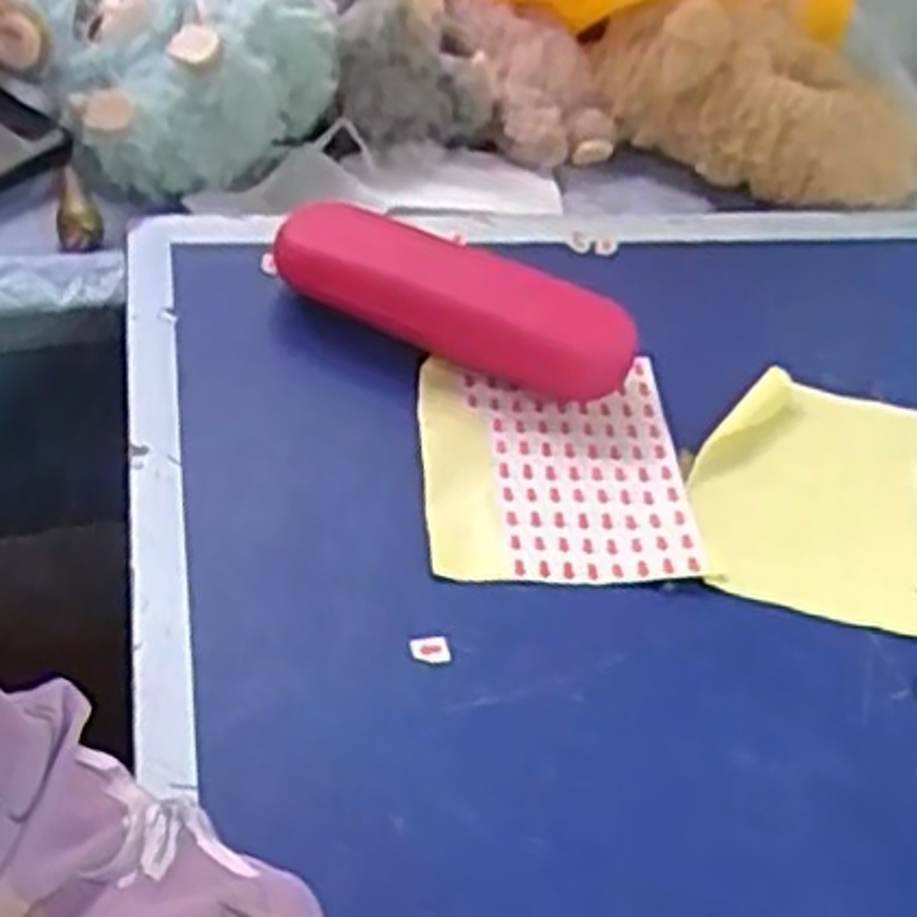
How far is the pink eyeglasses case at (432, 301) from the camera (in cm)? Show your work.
Endpoints: (275, 233), (631, 370)
Real span ~ 15.5 cm
Apparent span = sqrt((631 - 275)**2 + (370 - 233)**2) = 381 px
Focal length ~ 1320 px
Depth = focal length * real span / apparent span = 1320 * 15.5 / 381 = 53.7 cm
